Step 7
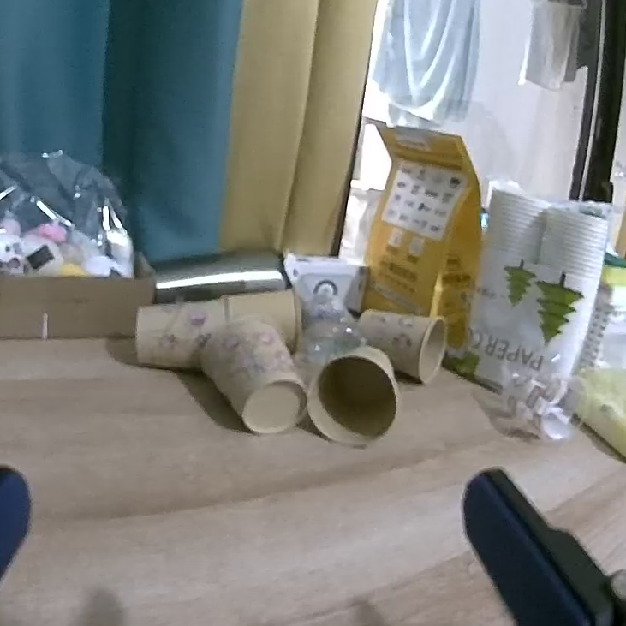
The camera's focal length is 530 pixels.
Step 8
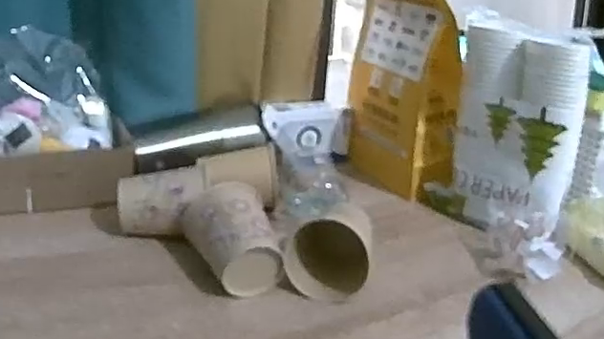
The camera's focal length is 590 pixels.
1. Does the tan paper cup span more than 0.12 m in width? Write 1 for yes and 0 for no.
0
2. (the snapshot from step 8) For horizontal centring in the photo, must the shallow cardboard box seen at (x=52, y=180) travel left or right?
Right.
